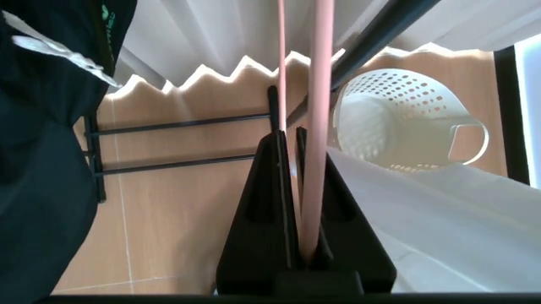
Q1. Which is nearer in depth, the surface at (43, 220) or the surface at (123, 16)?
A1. The surface at (43, 220)

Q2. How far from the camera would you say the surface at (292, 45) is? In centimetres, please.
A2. 106.0 centimetres

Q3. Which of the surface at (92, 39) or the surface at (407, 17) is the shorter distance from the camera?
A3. The surface at (407, 17)

